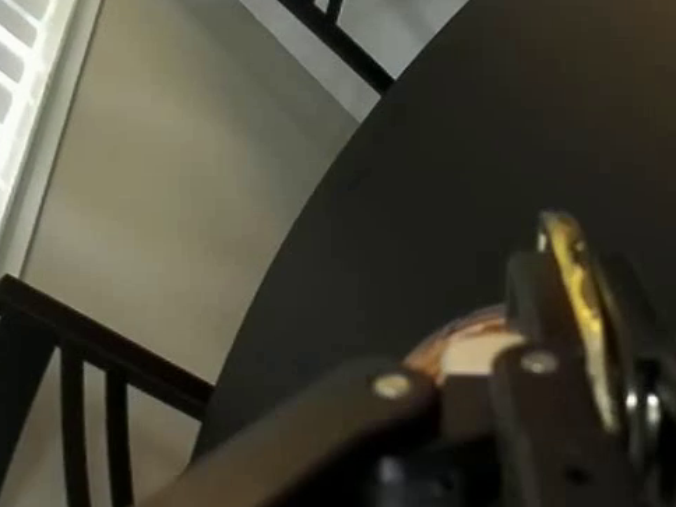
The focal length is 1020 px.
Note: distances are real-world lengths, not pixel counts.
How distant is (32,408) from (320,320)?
0.956ft

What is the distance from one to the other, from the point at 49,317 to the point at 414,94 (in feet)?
1.192

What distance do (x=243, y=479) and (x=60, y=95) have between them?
1.142 meters

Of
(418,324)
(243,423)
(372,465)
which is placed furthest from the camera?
(243,423)

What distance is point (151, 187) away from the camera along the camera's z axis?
4.225ft

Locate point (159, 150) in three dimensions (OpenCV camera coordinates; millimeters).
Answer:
(-232, -136, 1352)

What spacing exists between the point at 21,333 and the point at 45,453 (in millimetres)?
106

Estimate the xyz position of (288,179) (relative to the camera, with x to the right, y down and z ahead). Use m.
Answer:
(-0.078, -0.119, 1.639)

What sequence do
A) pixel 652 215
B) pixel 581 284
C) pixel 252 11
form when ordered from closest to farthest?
pixel 581 284
pixel 652 215
pixel 252 11

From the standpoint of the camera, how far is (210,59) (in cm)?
160.0

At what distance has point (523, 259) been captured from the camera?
16.4 cm

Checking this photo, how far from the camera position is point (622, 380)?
139mm

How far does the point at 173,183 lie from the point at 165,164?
28 millimetres

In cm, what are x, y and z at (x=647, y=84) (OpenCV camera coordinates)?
(21.2, -11.6, 68.8)

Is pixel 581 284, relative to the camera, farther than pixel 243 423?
No

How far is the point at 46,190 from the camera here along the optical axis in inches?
43.26

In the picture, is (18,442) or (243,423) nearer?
(243,423)

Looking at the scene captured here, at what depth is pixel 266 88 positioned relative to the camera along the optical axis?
1732mm

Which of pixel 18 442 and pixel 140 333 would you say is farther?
pixel 140 333

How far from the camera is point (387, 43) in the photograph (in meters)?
1.900

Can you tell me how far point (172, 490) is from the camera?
0.341ft

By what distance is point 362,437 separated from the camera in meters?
0.112

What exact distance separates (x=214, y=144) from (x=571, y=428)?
1406 mm
